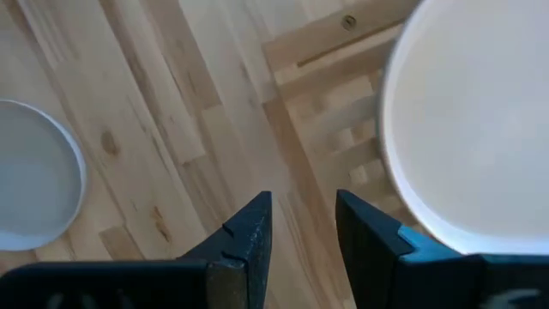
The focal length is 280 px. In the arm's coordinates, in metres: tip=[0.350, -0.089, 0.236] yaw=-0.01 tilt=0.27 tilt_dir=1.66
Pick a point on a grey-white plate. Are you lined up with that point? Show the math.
Grey-white plate: pixel (30, 175)
Going straight down, the gripper lands at: (293, 152)
Offset right in the picture: about -0.338 m
Offset up in the picture: about -0.031 m
Picture right, in the arm's axes = (cos(yaw), sin(yaw)) = (cos(-0.01), sin(-0.01)) = (1.000, -0.010)
Picture up, in the arm's axes = (-sin(yaw), cos(yaw)) = (0.010, 1.000)
Move = offset right * picture right + offset up * picture up = -0.338 * (1.000, -0.010) + (-0.031) * (0.010, 1.000) = (-0.338, -0.028) m
New position = tip + move = (0.350, -0.089) + (-0.338, -0.028) = (0.012, -0.117) m
Distance to move = sqrt((-0.338)^2 + (-0.028)^2) = 0.339 m
Lined up (within 0.02 m)? 0.339 >= 0.02, so no
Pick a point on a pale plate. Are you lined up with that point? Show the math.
Pale plate: pixel (472, 121)
Going straight down, the gripper lands at: (293, 152)
Offset right in the picture: about 0.103 m
Offset up in the picture: about 0.034 m
Picture right, in the arm's axes = (cos(yaw), sin(yaw)) = (cos(-0.01), sin(-0.01)) = (1.000, -0.010)
Picture up, in the arm's axes = (-sin(yaw), cos(yaw)) = (0.010, 1.000)
Move = offset right * picture right + offset up * picture up = 0.103 * (1.000, -0.010) + 0.034 * (0.010, 1.000) = (0.103, 0.033) m
New position = tip + move = (0.350, -0.089) + (0.103, 0.033) = (0.453, -0.056) m
Distance to move = sqrt(0.103^2 + 0.033^2) = 0.108 m
Lined up (within 0.02 m)? 0.108 >= 0.02, so no
